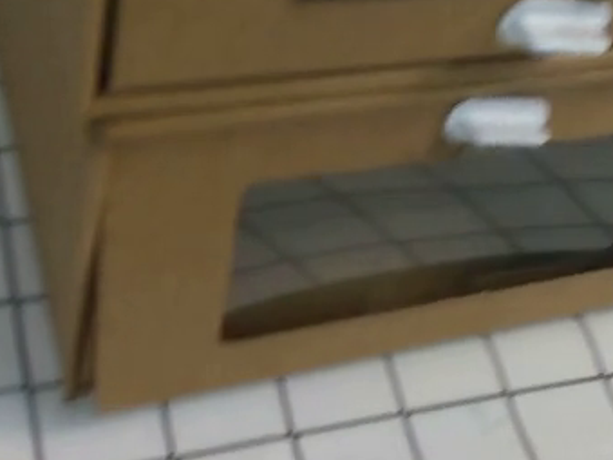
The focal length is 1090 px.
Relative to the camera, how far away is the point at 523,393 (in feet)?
1.488

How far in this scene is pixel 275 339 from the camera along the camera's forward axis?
0.406 m

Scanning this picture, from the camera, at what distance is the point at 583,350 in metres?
0.474

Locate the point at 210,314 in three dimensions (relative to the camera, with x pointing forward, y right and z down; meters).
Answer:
(0.373, -0.033, 0.029)

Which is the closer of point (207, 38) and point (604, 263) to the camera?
point (207, 38)

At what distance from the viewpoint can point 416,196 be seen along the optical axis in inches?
15.07

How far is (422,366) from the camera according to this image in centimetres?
45.2

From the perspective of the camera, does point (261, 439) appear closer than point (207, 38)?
No

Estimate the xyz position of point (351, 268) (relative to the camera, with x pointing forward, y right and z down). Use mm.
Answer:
(400, 17, 14)

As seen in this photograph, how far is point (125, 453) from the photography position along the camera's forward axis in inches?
15.81

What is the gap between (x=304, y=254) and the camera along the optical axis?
1.243ft

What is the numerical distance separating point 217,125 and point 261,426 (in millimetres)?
154

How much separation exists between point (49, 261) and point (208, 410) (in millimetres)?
82

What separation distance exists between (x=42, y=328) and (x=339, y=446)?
4.91 inches

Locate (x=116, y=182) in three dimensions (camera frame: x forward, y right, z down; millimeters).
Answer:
(315, -54, -14)

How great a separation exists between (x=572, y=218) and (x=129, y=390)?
18.1 cm

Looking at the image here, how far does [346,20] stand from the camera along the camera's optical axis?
303 mm

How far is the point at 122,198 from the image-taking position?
320 mm

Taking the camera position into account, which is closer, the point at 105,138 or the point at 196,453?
the point at 105,138

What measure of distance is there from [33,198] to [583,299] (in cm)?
23.2

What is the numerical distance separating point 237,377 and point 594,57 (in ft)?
0.565
